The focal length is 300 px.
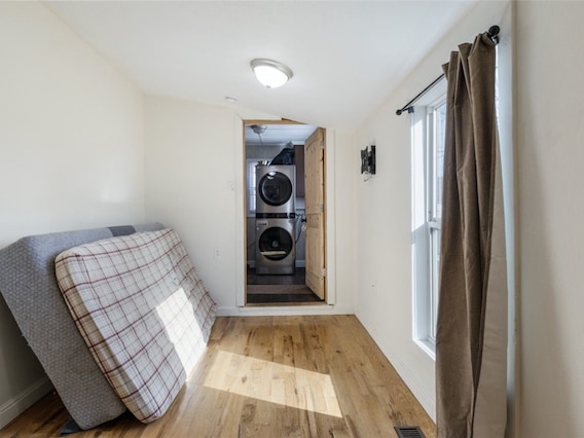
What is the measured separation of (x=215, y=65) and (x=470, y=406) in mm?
2425

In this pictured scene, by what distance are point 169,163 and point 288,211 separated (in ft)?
7.25

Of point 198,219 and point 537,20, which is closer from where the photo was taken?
point 537,20

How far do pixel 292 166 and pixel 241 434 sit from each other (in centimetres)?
392

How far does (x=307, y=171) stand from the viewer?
3.86 m

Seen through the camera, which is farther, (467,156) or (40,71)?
(40,71)

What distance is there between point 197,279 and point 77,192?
4.27 feet

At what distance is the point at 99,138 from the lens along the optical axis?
2.26m

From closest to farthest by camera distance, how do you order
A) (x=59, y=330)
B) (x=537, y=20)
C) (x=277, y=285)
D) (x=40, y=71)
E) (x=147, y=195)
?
1. (x=537, y=20)
2. (x=59, y=330)
3. (x=40, y=71)
4. (x=147, y=195)
5. (x=277, y=285)

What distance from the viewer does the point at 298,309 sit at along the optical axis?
3191 mm

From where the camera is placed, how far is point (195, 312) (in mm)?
2459

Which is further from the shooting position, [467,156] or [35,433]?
[35,433]

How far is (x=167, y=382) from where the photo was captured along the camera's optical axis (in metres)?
1.66

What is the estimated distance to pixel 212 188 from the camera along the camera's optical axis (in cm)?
312

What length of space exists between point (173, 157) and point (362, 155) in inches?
76.2

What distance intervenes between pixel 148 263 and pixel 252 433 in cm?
127

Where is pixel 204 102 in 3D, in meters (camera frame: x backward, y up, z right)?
(-3.08, 1.22, -0.92)

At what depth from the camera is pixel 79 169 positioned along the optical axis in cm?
202

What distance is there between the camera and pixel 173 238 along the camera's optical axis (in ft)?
9.01

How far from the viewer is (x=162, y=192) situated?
3.08 meters

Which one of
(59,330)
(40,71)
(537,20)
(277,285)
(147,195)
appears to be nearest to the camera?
(537,20)

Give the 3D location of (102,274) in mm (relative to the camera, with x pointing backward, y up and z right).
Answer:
(-1586, -298, -1030)

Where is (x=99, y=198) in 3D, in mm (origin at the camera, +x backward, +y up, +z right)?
(-2254, 156, -1488)
